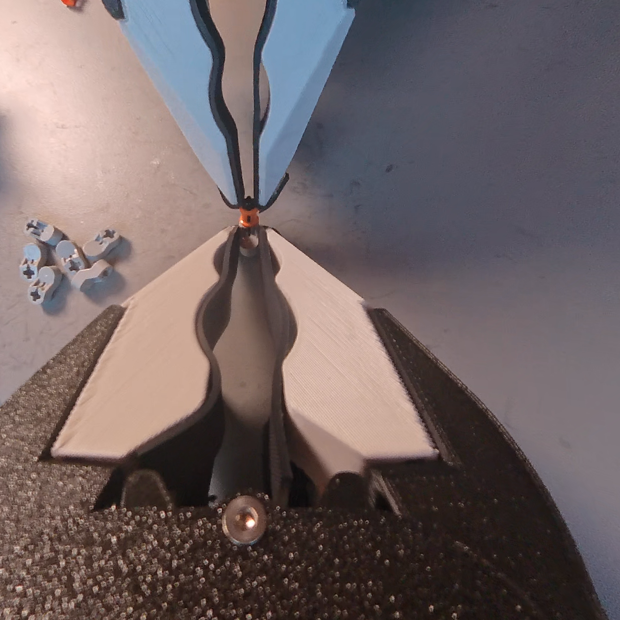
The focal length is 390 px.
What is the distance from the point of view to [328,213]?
0.155 metres

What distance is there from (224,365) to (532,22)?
196mm

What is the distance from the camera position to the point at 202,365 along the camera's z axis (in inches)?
3.11

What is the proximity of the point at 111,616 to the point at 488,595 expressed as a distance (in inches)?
1.72

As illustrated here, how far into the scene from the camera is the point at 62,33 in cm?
16.0

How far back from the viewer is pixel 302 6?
0.093 m

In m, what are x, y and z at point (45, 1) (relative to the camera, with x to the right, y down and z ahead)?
(-0.134, -0.156, 0.162)

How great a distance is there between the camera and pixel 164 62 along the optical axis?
0.320 ft

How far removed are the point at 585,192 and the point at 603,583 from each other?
5.14 inches

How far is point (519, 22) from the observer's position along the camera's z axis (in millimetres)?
173

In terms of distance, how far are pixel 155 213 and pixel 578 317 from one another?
6.43 inches

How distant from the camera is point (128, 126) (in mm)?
155

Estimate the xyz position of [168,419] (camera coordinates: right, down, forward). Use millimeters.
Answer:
(-26, 19, 68)

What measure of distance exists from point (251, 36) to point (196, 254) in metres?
0.122

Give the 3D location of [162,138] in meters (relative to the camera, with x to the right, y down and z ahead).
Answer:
(-0.066, -0.076, 0.156)

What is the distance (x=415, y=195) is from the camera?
159mm

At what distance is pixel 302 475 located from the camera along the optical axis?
140mm
